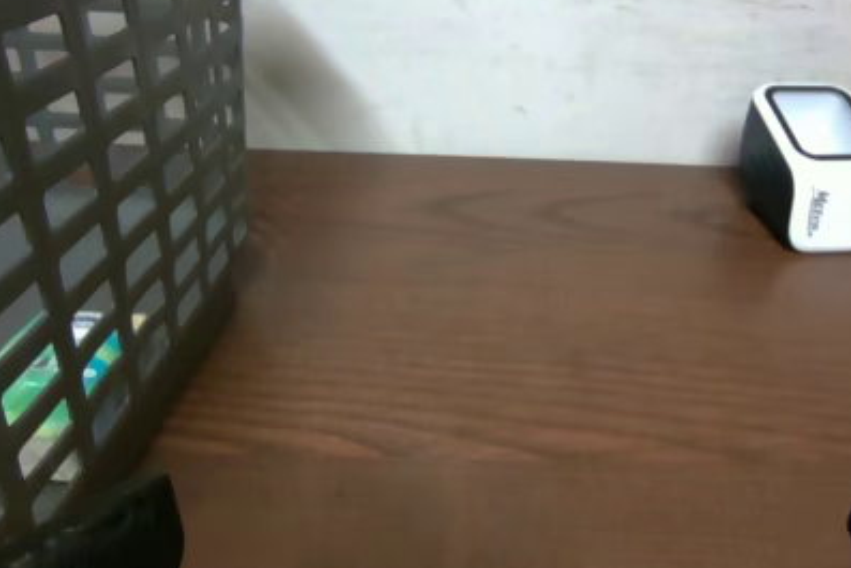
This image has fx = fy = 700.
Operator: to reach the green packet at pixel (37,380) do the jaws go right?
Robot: No
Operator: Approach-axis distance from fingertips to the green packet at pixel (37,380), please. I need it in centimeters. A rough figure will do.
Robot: 10 centimeters
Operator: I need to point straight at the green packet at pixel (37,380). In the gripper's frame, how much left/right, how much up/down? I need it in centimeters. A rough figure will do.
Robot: Left 15 centimeters / down 5 centimeters
